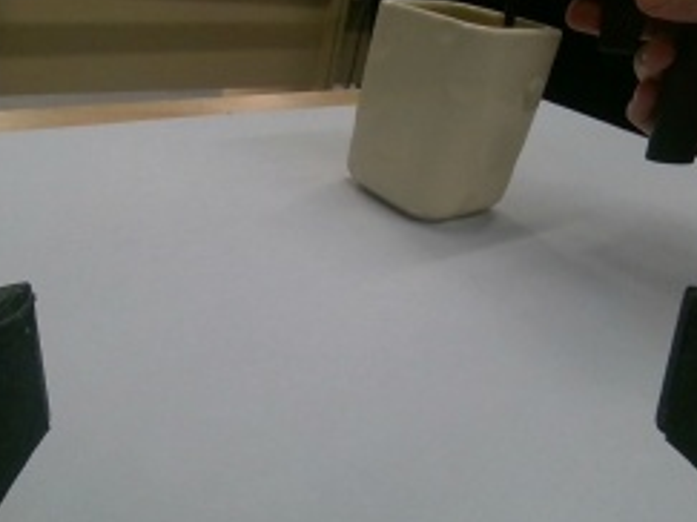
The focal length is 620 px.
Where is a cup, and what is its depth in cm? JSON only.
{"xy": [457, 67], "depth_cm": 30.8}
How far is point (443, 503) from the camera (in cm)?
19.0
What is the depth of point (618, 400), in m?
0.246
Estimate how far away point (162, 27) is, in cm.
162.6
